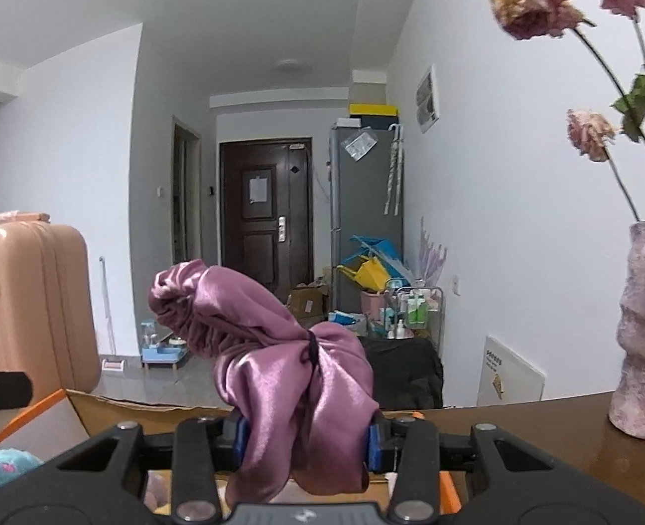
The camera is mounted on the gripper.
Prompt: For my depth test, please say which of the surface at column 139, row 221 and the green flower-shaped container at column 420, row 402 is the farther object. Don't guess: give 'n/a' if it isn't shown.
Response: n/a

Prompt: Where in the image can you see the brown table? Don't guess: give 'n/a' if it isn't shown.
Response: column 555, row 434

